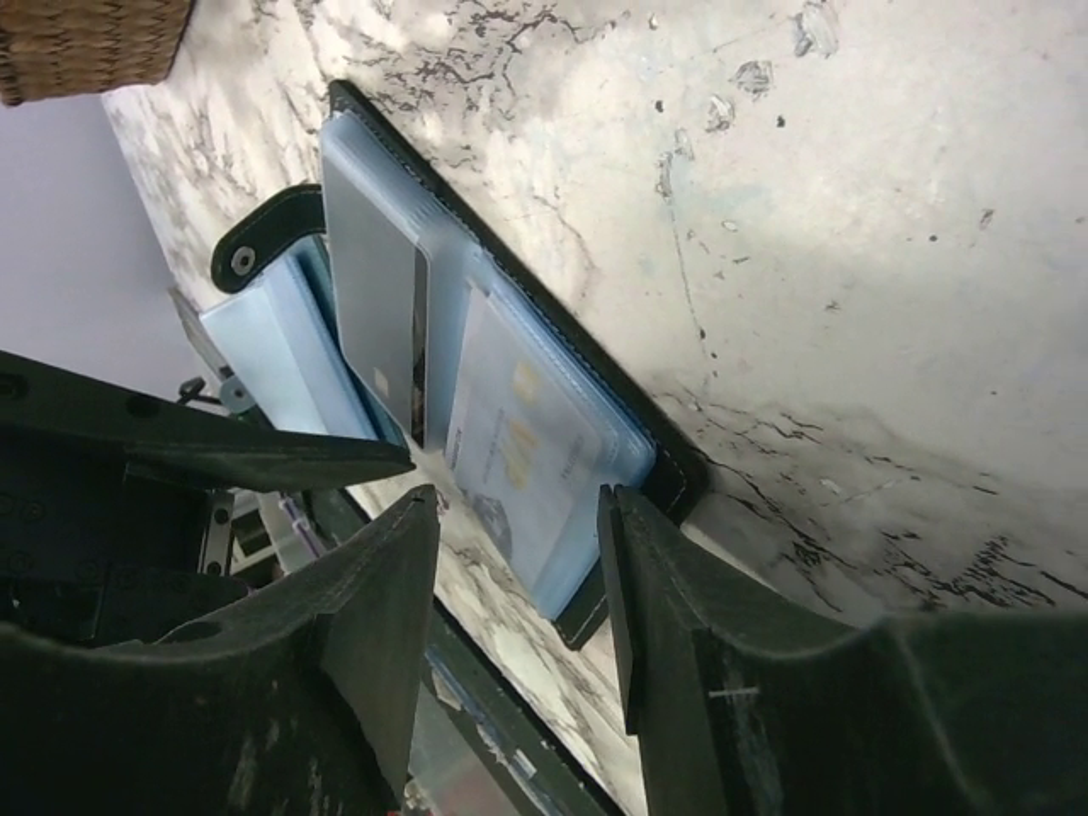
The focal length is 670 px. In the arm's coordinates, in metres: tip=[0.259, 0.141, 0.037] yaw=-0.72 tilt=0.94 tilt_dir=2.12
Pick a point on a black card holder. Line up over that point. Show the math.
Black card holder: at (677, 480)
Spot straight below the gripper: (579, 470)
Error right in the image ≈ 0.023 m
Error up in the image ≈ 0.010 m
Image right, in the arm's axes = (cos(yaw), sin(yaw)) = (cos(-0.72), sin(-0.72)) = (0.752, -0.659)
Image up, in the arm's axes = (-sin(yaw), cos(yaw)) = (0.659, 0.752)
Move = error right × image right + error up × image up = 0.023 × (0.752, -0.659) + 0.010 × (0.659, 0.752) = (0.024, -0.008) m
New position = tip + move = (0.259, 0.141) + (0.024, -0.008) = (0.283, 0.133) m
Distance to move = √(0.024² + (-0.008)²) = 0.025 m
Already lined up (within 0.02 m)? 0.025 ≥ 0.02, so no
